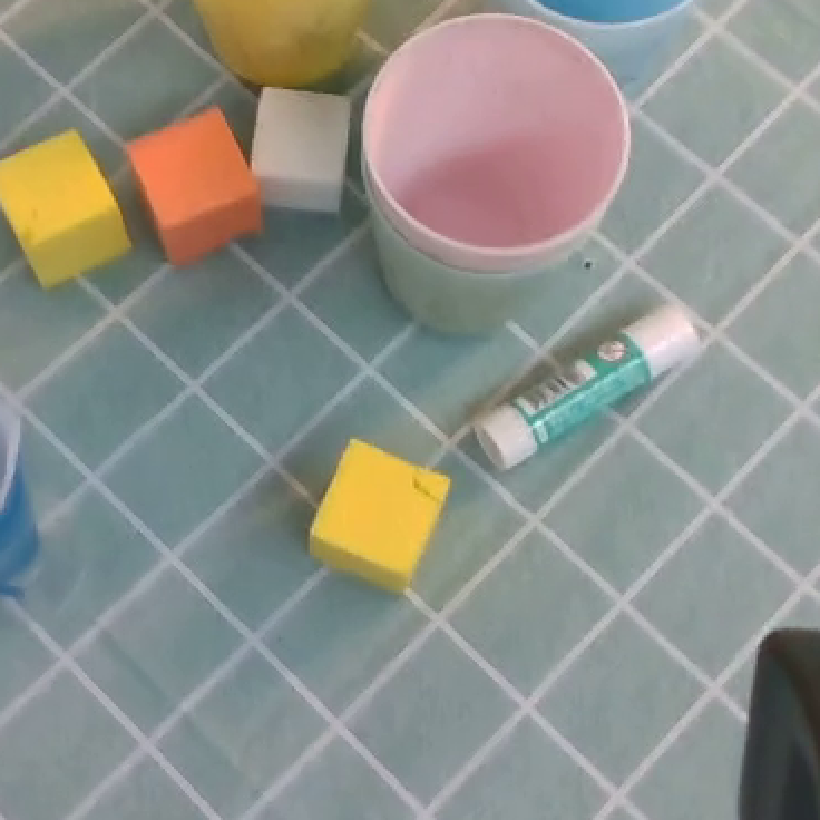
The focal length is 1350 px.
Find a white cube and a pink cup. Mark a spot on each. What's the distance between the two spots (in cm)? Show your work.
White cube: pixel (304, 128), depth ≈ 47.6 cm
Pink cup: pixel (498, 121), depth ≈ 43.9 cm
Difference in the image plane ≈ 6.4 cm
Depth difference = 47.6 - 43.9 = 3.7 cm
Total distance = sqrt(difference in the image plane^2 + depth difference^2) = sqrt(6.4^2 + 3.7^2) = 7.4 cm
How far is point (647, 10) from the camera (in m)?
0.476
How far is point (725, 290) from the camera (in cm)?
49.2
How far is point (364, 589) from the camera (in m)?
0.456
